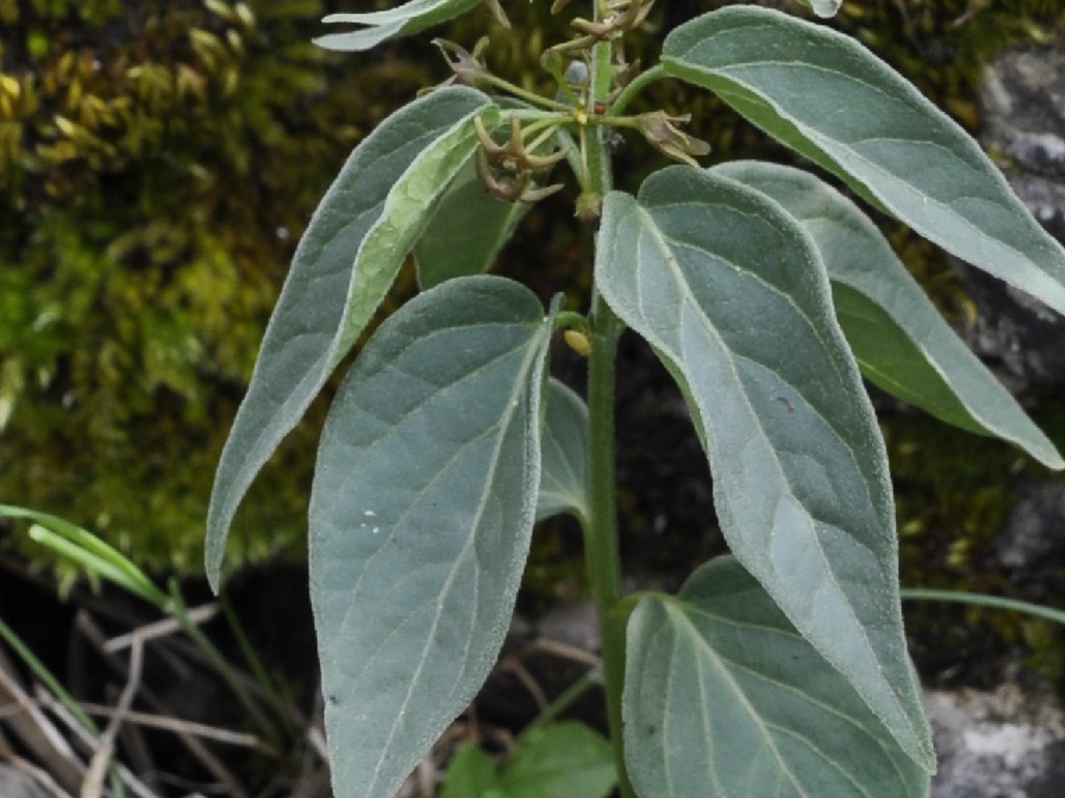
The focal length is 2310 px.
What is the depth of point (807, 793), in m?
0.329
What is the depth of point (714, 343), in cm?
29.0
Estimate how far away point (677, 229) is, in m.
0.299
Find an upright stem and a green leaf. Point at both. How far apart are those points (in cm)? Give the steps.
Upright stem: at (614, 630), depth ≈ 33.8 cm
Green leaf: at (772, 414), depth ≈ 28.7 cm
Difference across the image ≈ 3.9 cm
Depth difference = 33.8 − 28.7 = 5.1 cm
Distance = √(difference across the image² + depth difference²) = √(3.9² + 5.1²) = 6.4 cm
